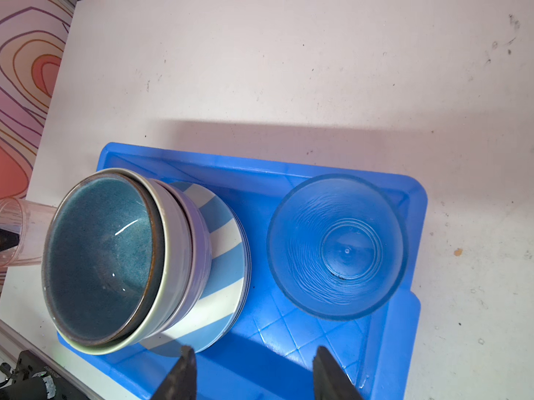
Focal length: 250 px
- Fingertips: closer than 10 cm to the blue tumbler @ [336, 249]?
- no
